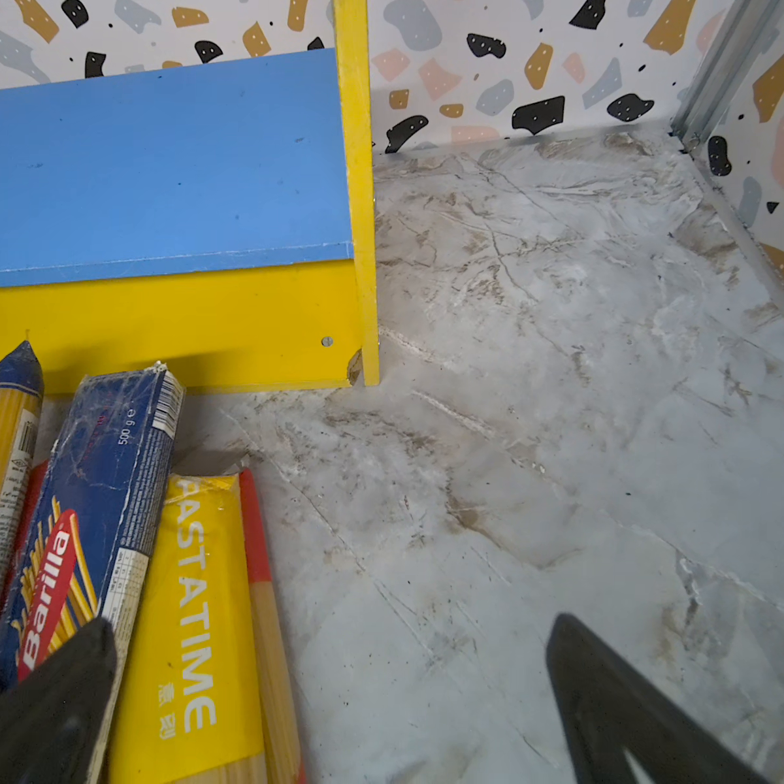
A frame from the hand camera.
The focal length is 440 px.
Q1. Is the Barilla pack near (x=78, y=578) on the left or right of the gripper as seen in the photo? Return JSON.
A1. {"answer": "left"}

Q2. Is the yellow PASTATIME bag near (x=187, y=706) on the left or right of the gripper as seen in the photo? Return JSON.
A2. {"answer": "left"}

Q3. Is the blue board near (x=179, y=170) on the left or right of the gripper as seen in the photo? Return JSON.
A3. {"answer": "left"}

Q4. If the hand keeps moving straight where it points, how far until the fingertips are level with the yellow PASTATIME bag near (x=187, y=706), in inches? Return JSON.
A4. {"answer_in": 2.7}

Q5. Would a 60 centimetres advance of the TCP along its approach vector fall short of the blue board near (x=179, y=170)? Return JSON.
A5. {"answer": false}

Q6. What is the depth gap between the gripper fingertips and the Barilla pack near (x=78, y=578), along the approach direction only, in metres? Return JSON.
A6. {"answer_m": 0.099}

